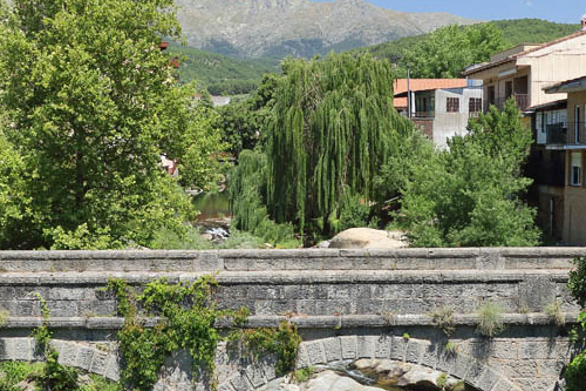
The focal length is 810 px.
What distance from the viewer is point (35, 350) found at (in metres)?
13.1

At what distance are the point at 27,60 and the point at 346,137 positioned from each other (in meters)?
14.2

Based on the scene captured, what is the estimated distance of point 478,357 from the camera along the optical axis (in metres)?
12.9

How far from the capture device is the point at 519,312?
12.9 meters

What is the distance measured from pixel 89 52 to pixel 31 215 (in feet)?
13.0

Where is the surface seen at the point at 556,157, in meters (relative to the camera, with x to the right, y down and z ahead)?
(10.69, -1.51, 33.10)

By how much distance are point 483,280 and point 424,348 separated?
1427 millimetres

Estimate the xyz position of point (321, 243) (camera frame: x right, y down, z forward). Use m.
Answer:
(1.09, 1.83, 30.74)

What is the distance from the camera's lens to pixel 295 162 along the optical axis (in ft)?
101

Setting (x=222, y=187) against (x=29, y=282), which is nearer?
(x=29, y=282)

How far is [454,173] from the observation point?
24.8 m

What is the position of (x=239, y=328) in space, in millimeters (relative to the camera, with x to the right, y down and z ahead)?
(-857, 2131, 12956)

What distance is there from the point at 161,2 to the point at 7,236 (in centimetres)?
776

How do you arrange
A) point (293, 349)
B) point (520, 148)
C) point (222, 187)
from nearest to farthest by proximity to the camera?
point (293, 349) < point (520, 148) < point (222, 187)

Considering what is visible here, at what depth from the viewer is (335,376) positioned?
23.0 metres

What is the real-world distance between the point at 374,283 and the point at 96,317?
449 centimetres

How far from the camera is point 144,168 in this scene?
19751 mm

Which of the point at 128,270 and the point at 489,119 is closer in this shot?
the point at 128,270

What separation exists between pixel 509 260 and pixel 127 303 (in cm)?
669

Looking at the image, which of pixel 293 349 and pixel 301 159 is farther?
pixel 301 159

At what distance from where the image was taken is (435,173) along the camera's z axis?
2556cm

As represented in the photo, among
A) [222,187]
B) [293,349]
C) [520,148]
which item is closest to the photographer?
[293,349]

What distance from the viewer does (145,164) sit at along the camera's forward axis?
19.6m
